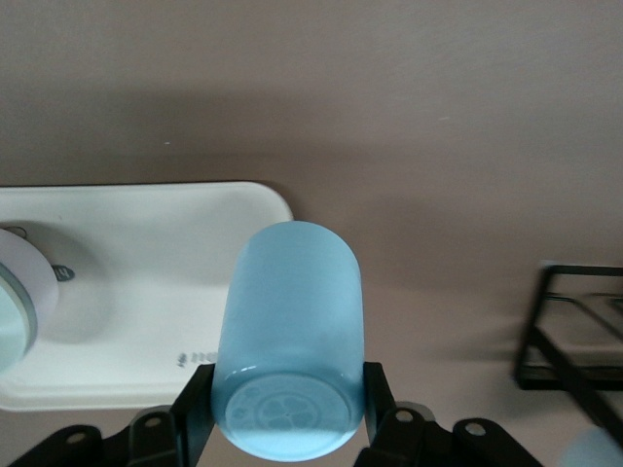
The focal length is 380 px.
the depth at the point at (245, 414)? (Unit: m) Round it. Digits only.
0.13
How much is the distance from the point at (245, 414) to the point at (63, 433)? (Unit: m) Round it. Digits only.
0.05
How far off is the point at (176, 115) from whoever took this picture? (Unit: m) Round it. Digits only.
0.27
